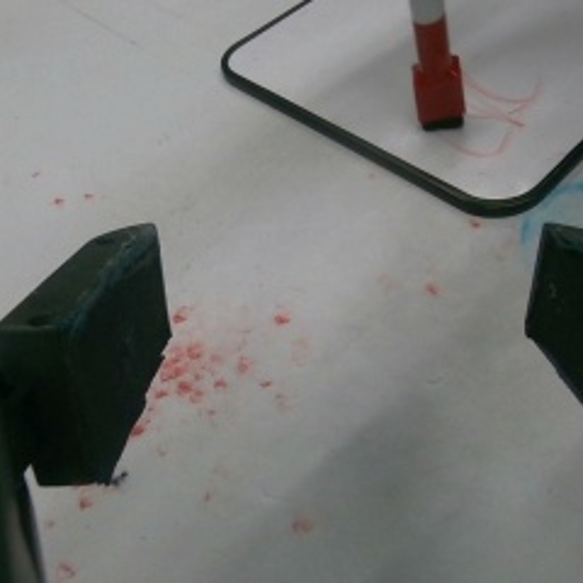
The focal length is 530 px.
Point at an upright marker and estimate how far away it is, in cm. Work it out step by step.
Location: (436, 66)
Endpoints: (414, 66), (457, 62)
Size in pixels = sqrt((457 - 414)^2 + (66 - 62)^2) = 43 px
True size: about 1.5 cm
Depth = focal length * true size / size in pixels = 530 * 1.5 / 43 = 18.5 cm
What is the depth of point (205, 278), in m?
0.172
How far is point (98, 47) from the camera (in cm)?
27.3
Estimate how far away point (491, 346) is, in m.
0.144
